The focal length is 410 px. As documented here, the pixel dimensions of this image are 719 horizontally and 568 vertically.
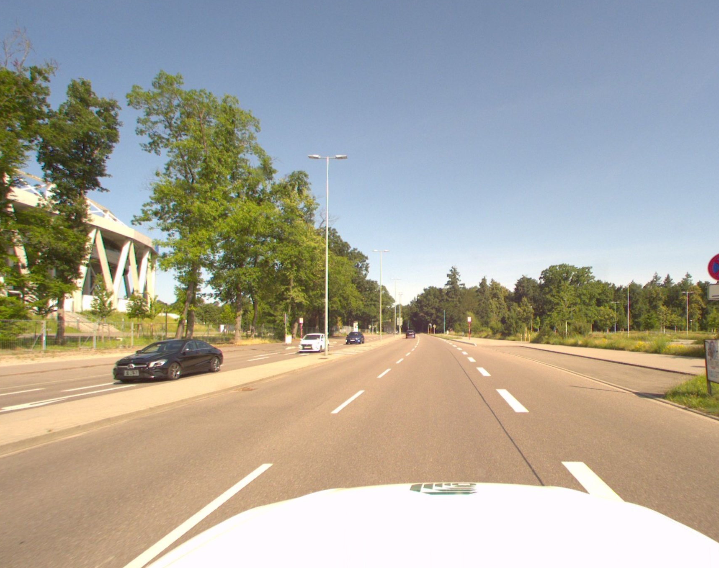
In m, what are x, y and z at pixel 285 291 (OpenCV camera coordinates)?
(-9.62, 1.16, 59.65)

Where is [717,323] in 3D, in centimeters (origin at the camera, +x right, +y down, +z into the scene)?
(1705, 170, 1642)

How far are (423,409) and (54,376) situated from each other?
1676cm

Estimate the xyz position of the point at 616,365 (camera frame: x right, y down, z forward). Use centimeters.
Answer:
(1000, 305, 1401)

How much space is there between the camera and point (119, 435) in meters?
6.69

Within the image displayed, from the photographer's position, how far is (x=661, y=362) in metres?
13.6

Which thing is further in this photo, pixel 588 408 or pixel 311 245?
pixel 311 245

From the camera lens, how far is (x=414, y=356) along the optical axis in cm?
2241

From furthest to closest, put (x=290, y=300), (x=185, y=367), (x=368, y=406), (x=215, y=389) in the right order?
(x=290, y=300) → (x=185, y=367) → (x=215, y=389) → (x=368, y=406)

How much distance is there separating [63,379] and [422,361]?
14019 mm

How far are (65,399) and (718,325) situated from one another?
80.4 feet

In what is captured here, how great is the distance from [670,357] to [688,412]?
42.8 feet

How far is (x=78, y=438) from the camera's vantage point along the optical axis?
6.73 meters

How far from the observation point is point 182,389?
1121 centimetres

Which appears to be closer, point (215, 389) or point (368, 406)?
point (368, 406)

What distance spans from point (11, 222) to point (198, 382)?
27.4m

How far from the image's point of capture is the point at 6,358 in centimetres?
2394

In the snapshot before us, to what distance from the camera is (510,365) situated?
51.5 ft

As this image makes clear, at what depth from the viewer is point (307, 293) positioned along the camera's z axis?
62172 millimetres

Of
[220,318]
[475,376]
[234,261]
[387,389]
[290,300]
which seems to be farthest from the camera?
[220,318]

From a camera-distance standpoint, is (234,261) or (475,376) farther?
(234,261)

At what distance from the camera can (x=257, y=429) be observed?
21.1ft

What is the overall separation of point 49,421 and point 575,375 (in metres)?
12.5
